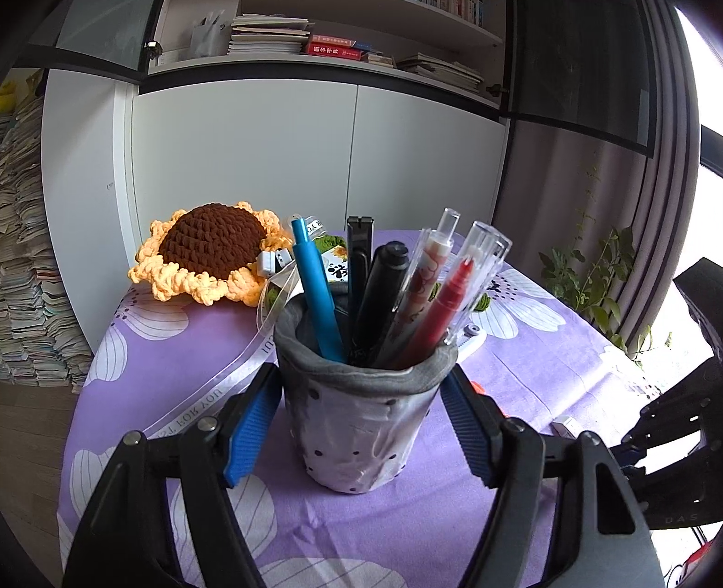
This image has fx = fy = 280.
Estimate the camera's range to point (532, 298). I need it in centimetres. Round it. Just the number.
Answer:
35
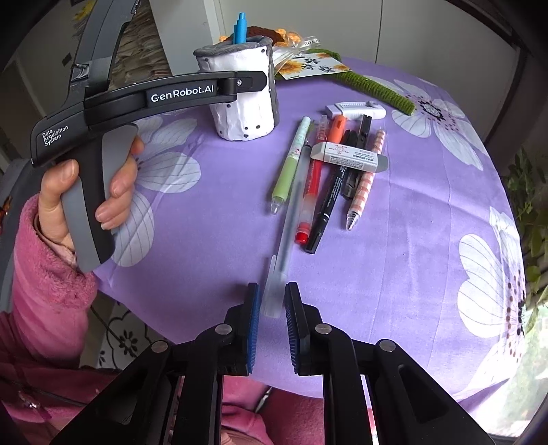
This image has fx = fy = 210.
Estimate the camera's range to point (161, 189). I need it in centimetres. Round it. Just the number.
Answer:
18
